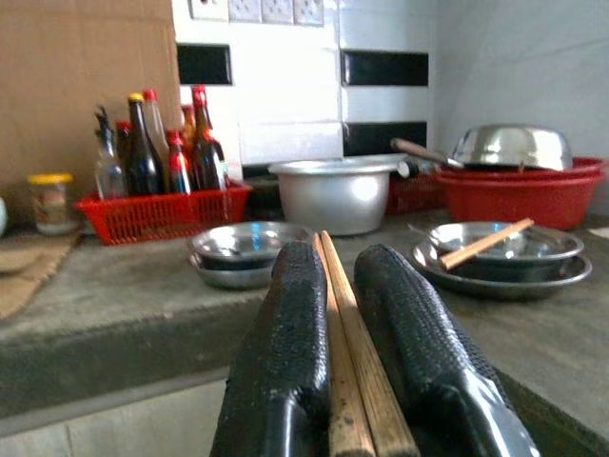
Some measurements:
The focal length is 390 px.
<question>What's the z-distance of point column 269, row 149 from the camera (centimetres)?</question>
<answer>99.4cm</answer>
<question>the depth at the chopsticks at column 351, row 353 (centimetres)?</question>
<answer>7.5cm</answer>
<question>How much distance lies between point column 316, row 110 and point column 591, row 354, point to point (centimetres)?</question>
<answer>85.1cm</answer>
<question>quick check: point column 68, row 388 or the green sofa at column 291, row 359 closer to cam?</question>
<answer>can't see any green sofa</answer>
